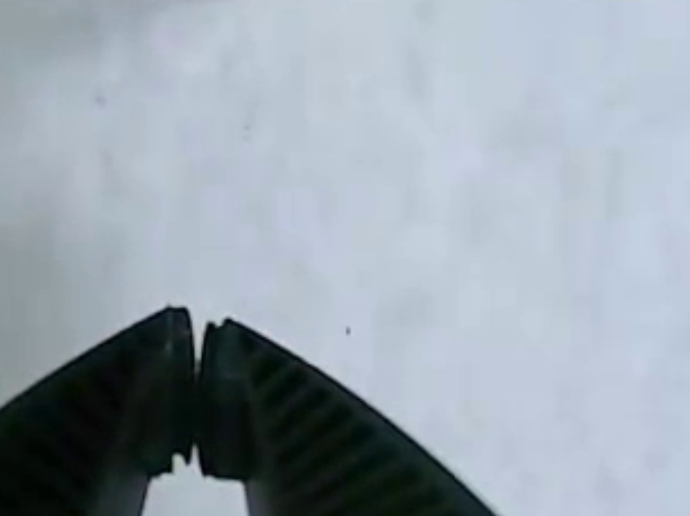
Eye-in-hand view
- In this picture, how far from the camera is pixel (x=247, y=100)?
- 20.3 cm from the camera.
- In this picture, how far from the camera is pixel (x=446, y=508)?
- 10.0 cm from the camera.
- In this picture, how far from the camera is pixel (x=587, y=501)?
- 19.4 cm from the camera.
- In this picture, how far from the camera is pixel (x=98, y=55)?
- 20.2 cm from the camera.
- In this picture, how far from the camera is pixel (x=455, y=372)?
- 19.6 cm from the camera.
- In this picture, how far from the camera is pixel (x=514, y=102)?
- 20.7 cm from the camera.
